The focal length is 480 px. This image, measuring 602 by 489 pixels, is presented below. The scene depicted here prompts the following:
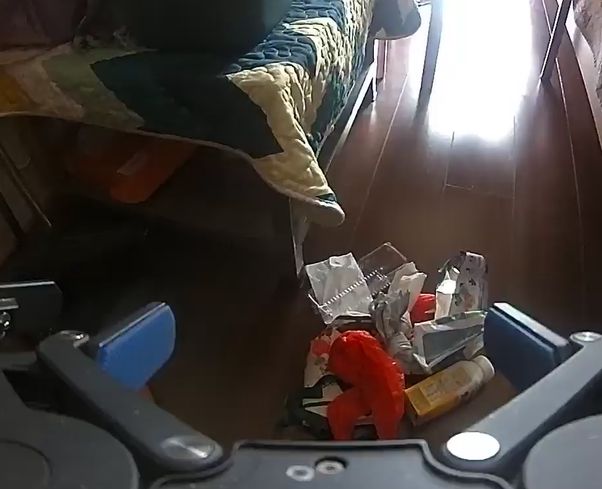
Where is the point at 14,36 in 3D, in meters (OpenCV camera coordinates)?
(-0.418, -0.286, 0.566)

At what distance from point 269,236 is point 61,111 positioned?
1.151ft

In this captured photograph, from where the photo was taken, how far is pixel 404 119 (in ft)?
3.505

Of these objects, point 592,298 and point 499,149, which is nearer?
point 592,298

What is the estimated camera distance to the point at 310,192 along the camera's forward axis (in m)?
0.507

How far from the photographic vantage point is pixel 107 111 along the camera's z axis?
0.570 meters

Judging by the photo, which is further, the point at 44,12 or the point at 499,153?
the point at 499,153

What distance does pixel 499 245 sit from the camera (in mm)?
831

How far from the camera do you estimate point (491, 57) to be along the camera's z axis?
123.0cm

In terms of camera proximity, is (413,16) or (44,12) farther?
(413,16)

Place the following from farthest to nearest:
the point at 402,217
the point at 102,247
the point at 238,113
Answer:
1. the point at 402,217
2. the point at 102,247
3. the point at 238,113

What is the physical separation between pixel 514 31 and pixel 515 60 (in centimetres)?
20.8

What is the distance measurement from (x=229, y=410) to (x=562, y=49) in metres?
1.314

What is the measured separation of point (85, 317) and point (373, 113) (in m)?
0.758

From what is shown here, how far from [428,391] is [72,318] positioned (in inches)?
22.14

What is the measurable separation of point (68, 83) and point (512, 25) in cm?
137.5

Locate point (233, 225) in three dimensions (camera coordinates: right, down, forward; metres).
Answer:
(-0.103, -0.028, 0.736)

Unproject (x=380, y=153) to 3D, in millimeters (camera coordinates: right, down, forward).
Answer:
(168, -192, 1005)

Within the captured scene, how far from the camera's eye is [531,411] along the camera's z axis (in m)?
0.065

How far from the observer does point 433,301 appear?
0.715 meters

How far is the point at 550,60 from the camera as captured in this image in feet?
3.591

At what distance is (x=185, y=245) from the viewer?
2.744 ft

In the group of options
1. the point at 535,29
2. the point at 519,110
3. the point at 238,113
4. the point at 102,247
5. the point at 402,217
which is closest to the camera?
the point at 238,113
